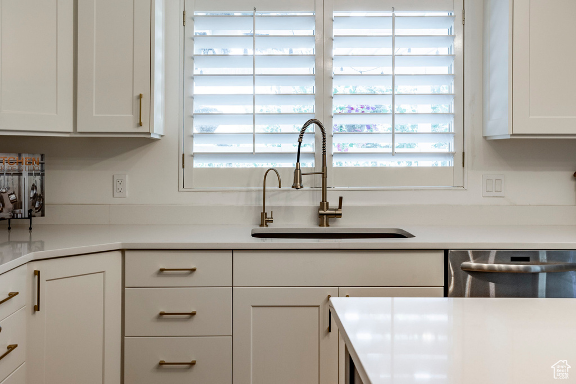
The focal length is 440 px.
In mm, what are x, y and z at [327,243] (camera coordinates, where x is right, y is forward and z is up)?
(154, 1722, -204)

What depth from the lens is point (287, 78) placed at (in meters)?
2.29

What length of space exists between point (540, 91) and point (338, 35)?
1014 millimetres

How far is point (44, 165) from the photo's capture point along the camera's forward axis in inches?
85.8

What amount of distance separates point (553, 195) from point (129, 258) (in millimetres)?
2166

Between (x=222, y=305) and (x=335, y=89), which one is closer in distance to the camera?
(x=222, y=305)

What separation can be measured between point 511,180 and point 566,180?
0.99ft

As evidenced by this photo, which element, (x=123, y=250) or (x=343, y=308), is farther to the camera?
(x=123, y=250)

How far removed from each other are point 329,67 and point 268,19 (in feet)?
1.34

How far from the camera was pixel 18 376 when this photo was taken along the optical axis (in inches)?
57.7

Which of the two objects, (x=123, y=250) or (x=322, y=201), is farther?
(x=322, y=201)

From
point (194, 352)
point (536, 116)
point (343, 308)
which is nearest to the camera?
point (343, 308)

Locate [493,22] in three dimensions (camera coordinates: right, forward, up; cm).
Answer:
(104, 221, 86)

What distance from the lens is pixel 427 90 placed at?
91.7 inches

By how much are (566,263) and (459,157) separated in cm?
80

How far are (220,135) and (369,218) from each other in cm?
90

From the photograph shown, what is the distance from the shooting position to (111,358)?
169 cm

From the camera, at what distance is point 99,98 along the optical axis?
1992 mm

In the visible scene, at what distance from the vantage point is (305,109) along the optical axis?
2.31m

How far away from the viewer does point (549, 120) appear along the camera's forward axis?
2.03 metres

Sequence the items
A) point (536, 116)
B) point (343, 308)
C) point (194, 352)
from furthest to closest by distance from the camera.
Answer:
point (536, 116) → point (194, 352) → point (343, 308)

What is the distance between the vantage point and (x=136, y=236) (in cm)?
185

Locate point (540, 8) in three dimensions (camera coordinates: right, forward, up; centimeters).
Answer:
(117, 203, 86)
